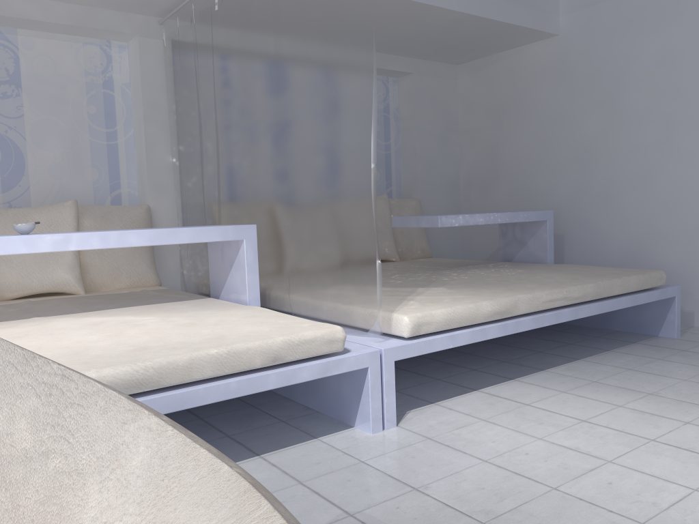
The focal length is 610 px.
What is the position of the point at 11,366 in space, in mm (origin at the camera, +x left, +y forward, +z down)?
(470, 841, 145)

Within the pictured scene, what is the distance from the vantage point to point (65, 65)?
3.54 m

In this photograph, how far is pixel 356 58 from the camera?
217cm

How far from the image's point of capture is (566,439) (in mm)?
2042

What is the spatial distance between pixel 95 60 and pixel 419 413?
9.34 feet

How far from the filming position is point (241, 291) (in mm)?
2775

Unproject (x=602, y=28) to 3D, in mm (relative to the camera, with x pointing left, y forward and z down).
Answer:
(-1708, 4089, -1575)

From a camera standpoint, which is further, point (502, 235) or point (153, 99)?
point (502, 235)

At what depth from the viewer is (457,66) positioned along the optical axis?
5153 mm

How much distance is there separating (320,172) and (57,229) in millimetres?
1667

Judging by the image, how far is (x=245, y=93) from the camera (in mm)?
2841

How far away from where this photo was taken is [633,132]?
397 cm

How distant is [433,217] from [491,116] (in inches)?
73.0

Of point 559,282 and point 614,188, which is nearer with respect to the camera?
point 559,282

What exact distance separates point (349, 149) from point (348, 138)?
0.04m

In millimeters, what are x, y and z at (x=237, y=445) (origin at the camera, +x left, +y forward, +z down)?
(386, 2093, 636)

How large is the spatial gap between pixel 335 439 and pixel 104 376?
0.85 meters

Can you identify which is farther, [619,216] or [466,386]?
[619,216]

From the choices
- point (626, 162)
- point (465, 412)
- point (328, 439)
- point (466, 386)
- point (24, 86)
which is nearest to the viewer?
point (328, 439)

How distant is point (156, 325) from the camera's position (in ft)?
7.04

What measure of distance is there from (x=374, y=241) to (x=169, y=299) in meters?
1.27

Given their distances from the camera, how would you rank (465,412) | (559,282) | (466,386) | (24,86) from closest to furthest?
(465,412) < (466,386) < (559,282) < (24,86)

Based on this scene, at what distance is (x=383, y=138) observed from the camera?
4969mm
